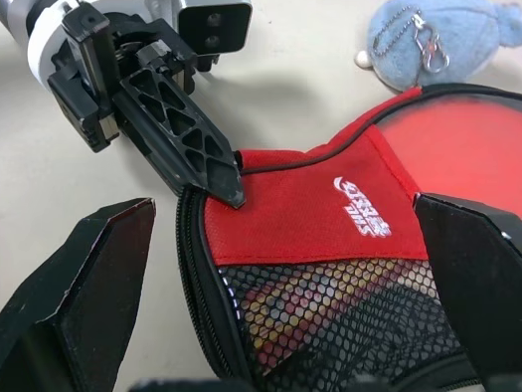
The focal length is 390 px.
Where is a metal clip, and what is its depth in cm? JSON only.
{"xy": [429, 48], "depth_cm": 23.0}
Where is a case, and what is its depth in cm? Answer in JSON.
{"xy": [343, 260], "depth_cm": 14.7}
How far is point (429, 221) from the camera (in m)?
0.10
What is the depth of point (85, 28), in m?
0.14
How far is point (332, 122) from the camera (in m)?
0.25
